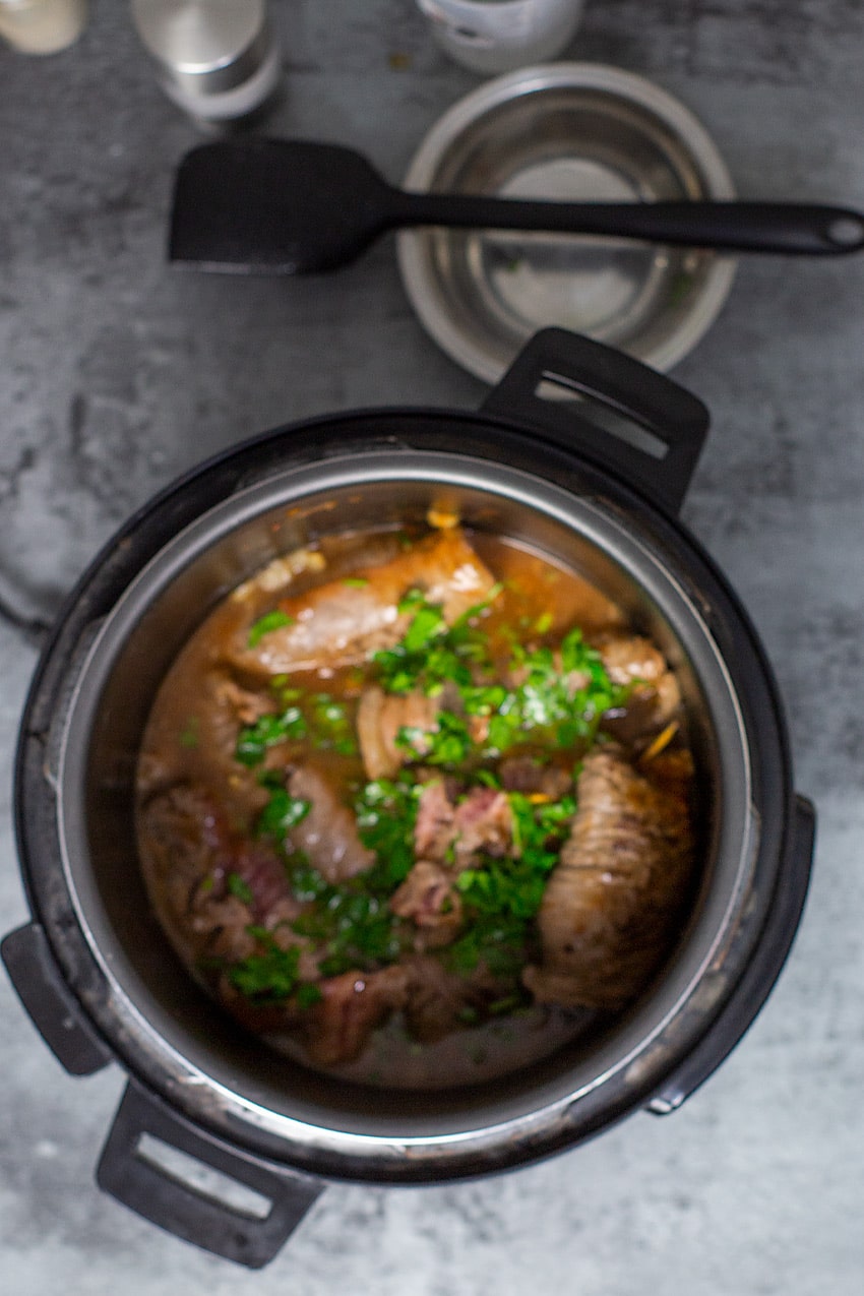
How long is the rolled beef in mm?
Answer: Approximately 95 mm
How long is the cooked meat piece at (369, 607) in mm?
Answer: Approximately 101 mm
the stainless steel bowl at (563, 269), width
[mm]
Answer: Approximately 144 mm
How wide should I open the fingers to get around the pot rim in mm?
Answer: Approximately 258 mm
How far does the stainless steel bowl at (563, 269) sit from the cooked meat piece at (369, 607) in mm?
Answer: Approximately 184 mm
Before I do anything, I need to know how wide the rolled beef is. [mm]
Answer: Approximately 48 mm
